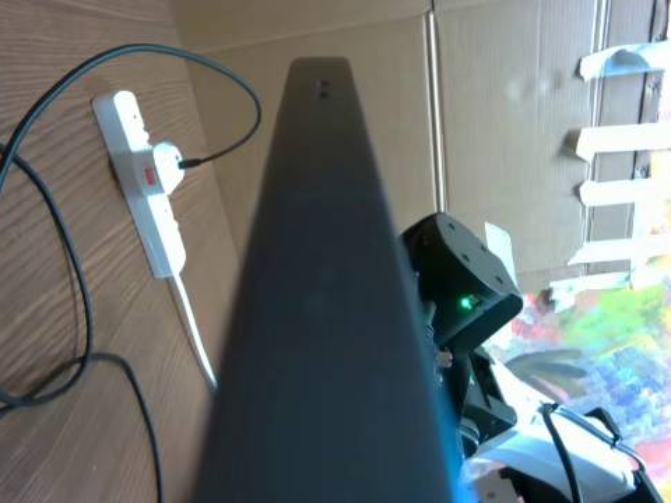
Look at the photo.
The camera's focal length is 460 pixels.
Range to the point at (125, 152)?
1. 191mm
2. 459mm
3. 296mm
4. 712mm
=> 2.
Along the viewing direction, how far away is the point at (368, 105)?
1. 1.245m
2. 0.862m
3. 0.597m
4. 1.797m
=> 2.
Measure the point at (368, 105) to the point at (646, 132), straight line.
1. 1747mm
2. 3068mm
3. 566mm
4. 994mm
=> 3.
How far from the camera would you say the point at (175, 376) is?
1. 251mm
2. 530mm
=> 2.
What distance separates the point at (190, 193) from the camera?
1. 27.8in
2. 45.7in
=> 1.
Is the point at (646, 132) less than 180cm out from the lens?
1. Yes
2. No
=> 1.
